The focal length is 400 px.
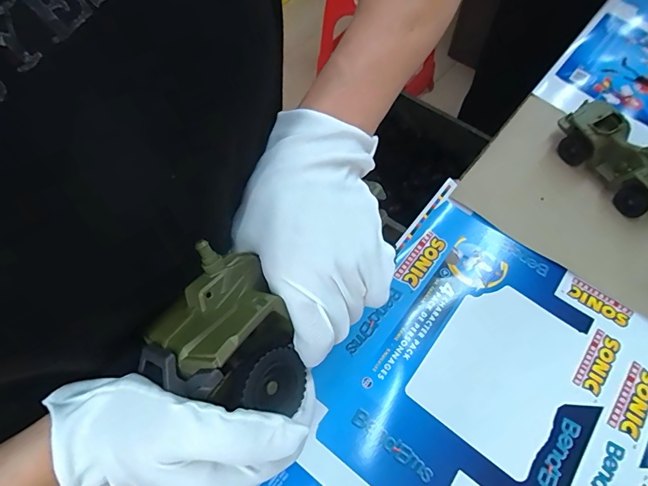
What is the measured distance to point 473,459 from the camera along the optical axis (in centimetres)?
41.5

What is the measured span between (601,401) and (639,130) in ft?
1.59

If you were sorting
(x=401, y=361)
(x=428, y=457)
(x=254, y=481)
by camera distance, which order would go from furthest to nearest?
(x=401, y=361) → (x=428, y=457) → (x=254, y=481)

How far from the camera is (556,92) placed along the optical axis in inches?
27.38

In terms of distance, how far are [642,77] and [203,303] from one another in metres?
0.85

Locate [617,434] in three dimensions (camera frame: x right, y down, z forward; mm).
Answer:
(325, 212, 418)

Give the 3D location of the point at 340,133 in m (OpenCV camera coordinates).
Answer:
(0.010, -0.063, 0.230)

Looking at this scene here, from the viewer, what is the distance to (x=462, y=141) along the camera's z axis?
112.3 centimetres

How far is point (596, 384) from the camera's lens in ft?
1.46

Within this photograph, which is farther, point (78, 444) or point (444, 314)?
point (444, 314)

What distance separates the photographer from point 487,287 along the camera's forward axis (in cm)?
50.7

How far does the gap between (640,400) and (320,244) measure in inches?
18.13

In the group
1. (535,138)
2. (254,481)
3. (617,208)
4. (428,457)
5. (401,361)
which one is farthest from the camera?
(535,138)

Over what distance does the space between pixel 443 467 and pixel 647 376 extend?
268 mm

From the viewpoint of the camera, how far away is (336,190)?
0.23 m

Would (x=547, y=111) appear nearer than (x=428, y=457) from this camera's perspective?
No

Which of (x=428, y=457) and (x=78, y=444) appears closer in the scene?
(x=78, y=444)

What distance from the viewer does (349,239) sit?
8.81 inches

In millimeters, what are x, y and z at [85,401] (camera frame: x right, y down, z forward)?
(-116, 78, 208)

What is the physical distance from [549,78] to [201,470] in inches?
31.78

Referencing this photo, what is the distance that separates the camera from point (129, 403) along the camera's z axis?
198 mm

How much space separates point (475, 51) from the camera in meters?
1.26

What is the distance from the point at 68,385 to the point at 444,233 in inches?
17.85
